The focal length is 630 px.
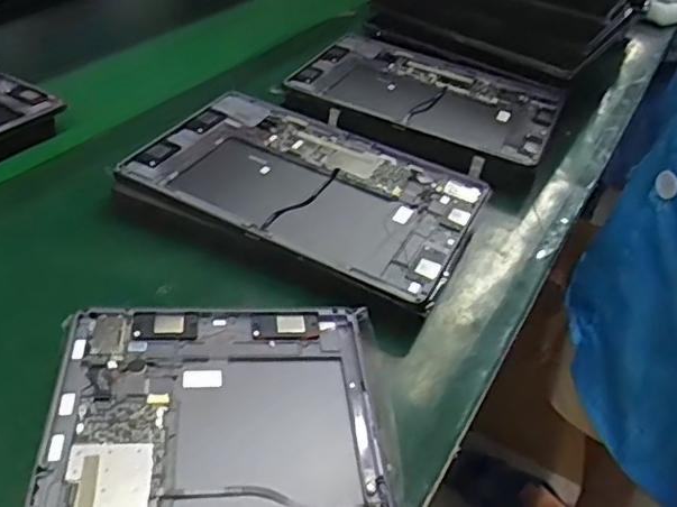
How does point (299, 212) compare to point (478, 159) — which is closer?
point (299, 212)

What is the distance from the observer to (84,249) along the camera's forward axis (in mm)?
427

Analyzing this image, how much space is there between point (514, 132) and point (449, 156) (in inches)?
3.10

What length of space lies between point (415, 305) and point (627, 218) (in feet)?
0.656

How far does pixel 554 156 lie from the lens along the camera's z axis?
0.581 m

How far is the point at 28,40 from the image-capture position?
1.150 m

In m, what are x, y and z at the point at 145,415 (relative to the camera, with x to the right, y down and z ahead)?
(-0.099, 0.083, 0.319)

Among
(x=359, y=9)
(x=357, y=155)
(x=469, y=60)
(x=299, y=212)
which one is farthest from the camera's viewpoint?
(x=359, y=9)

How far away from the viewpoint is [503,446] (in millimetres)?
1255

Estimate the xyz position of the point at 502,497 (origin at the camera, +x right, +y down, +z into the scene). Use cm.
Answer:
(29.8, 44.5, 115.7)

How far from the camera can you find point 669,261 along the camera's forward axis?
442 mm

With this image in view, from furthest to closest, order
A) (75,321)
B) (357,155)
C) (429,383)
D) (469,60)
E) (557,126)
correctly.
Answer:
(469,60), (557,126), (357,155), (429,383), (75,321)

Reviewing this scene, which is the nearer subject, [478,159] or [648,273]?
[648,273]

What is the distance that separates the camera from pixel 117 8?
1270 mm

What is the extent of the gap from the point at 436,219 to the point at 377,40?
0.294 m

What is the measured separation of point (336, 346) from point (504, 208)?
239 mm

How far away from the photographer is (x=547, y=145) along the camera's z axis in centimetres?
58.0

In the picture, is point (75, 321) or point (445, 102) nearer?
point (75, 321)

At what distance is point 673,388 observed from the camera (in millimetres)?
450

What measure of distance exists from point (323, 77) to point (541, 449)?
871 mm

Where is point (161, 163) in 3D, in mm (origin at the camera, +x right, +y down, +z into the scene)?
(-137, -70, 482)

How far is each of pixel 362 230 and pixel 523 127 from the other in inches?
9.54

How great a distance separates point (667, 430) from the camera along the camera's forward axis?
1.521ft
